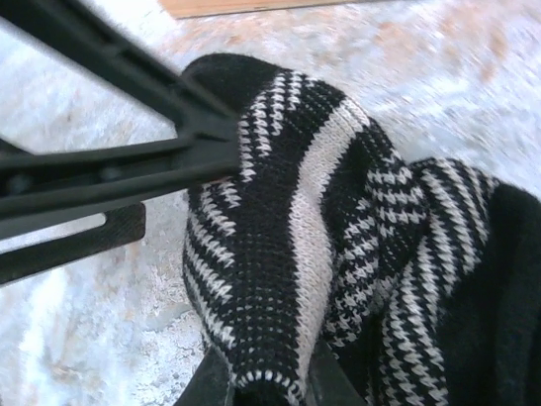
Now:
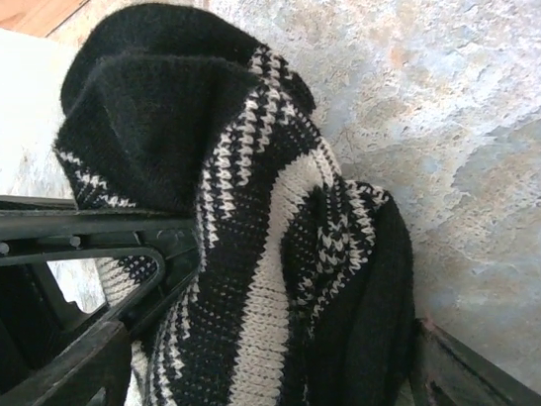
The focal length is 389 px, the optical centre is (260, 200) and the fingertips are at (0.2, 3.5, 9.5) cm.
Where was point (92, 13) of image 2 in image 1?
[269, 22]
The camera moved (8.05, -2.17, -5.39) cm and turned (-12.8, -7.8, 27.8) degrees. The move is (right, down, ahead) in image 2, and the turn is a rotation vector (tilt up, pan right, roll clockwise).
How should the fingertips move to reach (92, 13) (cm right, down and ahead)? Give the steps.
In image 1: (269, 22)
Lens distortion: small
Corrected for the turn = (269, 22) rotated by (12.8, 7.8, -27.8) degrees = (207, -87)
Shift in x = 207 - 92 = 115 px
Pixels from centre = 207 - 260 = -53 px
Depth = (focal length · move right - pixels from centre · move ahead) / shift = (389 · 8.05 - (-53) · (-5.39)) / 115 = (3131.45 - 285.67) / 115 = 2845.78 / 115 = 24.7 cm
Right of the camera ≈ -10.9 cm
Down from the camera ≈ -12.0 cm
From the fingertips = (right, down, depth) - fingertips = (-10.9, -12.0, 24.7) - (0.2, 3.5, 9.5) = (-11.1, -15.5, 15.2) cm
Is that point where the fingertips would close? no
